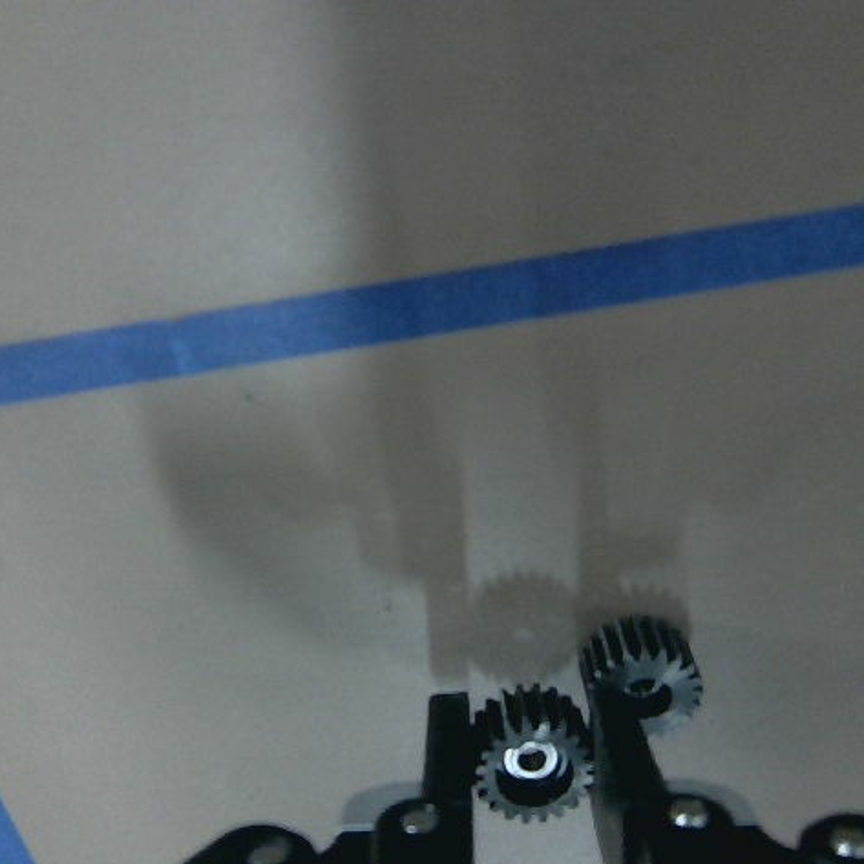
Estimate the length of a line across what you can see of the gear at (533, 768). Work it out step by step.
Real size ≈ 2.3 cm
Edges: (533, 687), (533, 817)
Apparent size = 817 - 687 = 130 px
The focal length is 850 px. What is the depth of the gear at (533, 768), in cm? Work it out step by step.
Depth = focal length * real size / apparent size = 850 * 2.3 / 130 = 15.0 cm
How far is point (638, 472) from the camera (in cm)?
15.0
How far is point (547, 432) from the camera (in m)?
0.147
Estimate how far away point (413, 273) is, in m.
0.135
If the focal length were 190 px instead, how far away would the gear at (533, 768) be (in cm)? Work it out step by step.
Depth = focal length * real size / apparent size = 190 * 2.3 / 130 = 3.4 cm
